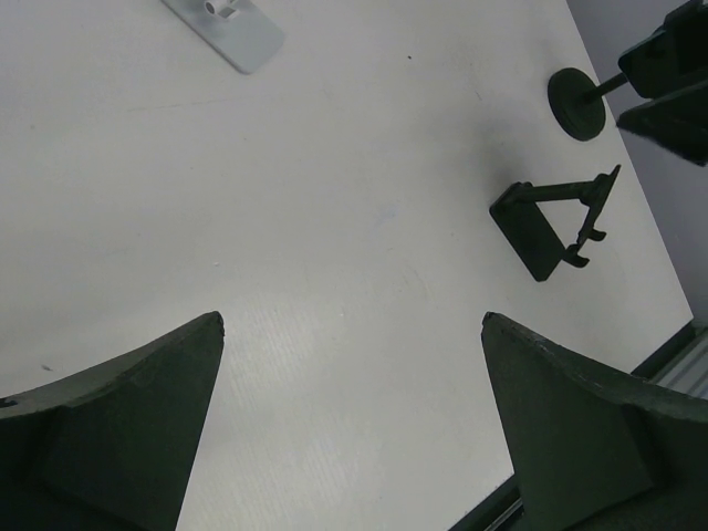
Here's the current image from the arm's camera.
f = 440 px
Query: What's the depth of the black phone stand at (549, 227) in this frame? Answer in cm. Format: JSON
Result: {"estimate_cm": 54.9}
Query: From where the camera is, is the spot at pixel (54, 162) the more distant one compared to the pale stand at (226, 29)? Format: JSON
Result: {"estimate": false}
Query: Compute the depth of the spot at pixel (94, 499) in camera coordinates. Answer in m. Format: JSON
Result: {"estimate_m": 0.078}
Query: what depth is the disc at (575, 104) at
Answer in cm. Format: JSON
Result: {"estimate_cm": 62.4}
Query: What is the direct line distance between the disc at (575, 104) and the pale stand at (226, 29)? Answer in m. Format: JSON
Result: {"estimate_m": 0.495}
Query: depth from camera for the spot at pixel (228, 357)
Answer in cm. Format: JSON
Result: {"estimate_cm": 34.3}
